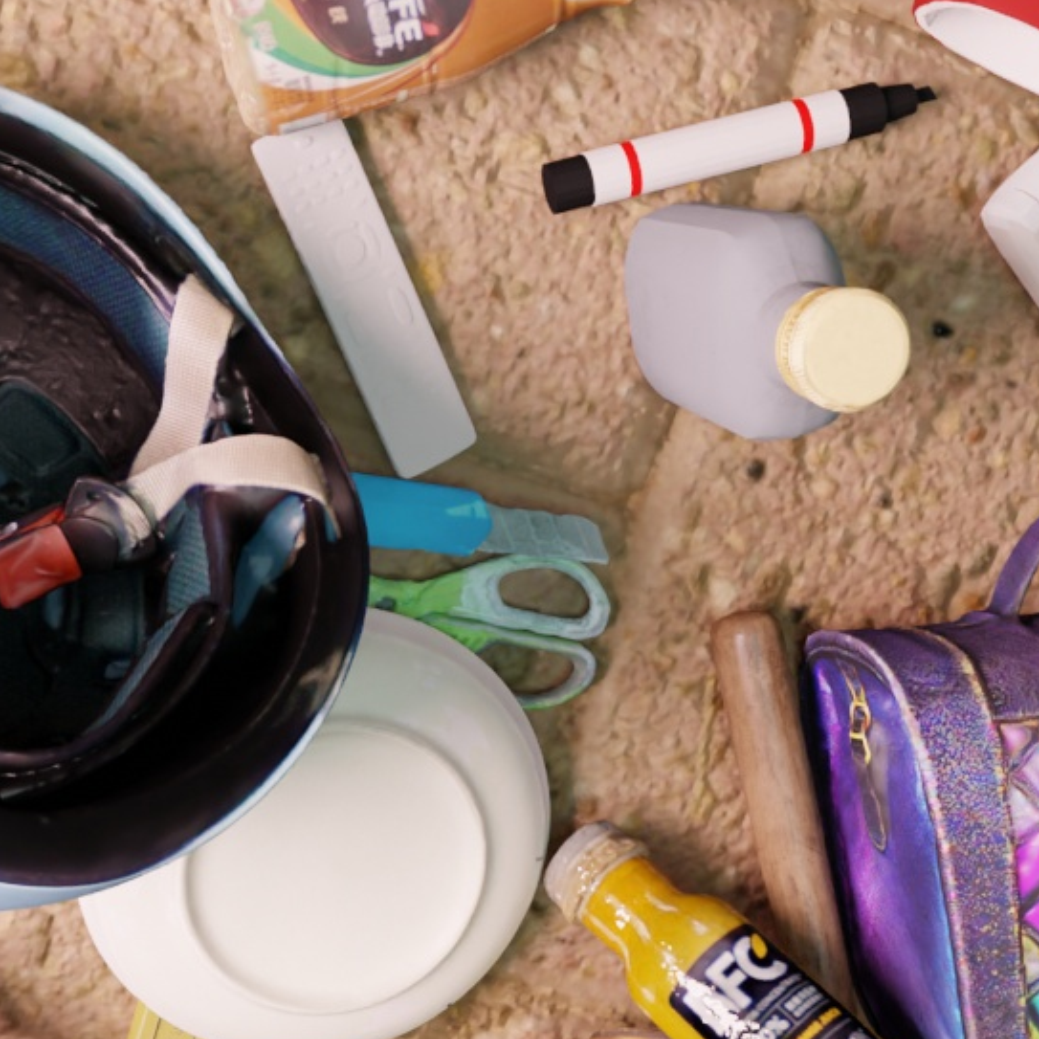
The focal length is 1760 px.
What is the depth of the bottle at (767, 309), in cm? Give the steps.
Edge pixels: (628, 325), (908, 327)
Actual size across the line of sight ≈ 9.1 cm
Size in the image = √((908 - 628)² + (327 - 325)²) = 280 px
Depth = focal length × actual size / size in the image = 1760 × 9.1 / 280 = 57.2 cm
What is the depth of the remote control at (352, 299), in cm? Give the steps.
Edge pixels: (295, 131), (442, 464)
Actual size across the line of sight ≈ 12.9 cm
Size in the image = √((442 - 295)² + (464 - 131)²) = 364 px
Depth = focal length × actual size / size in the image = 1760 × 12.9 / 364 = 62.4 cm
